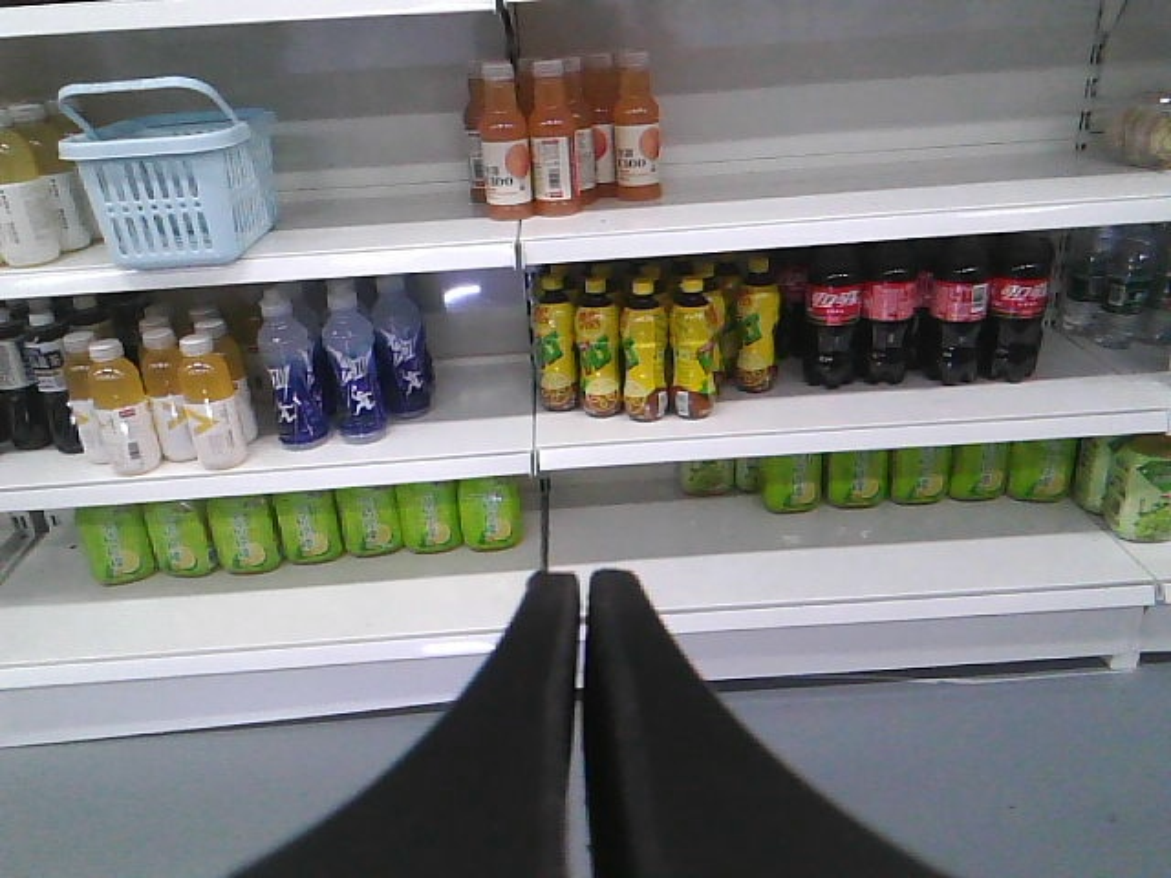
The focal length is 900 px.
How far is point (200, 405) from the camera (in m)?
1.21
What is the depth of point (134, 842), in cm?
118.0
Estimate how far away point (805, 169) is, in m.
1.43
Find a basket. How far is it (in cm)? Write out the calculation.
Location: (180, 191)
Endpoints: (80, 175), (270, 168)
Size in pixels = √((270 − 80)² + (175 − 168)²) = 190 px
True size ≈ 23.6 cm
Depth = focal length × true size ÷ size in pixels = 900 × 23.6 ÷ 190 = 111.8 cm
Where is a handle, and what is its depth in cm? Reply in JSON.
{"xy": [156, 83], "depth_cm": 101.0}
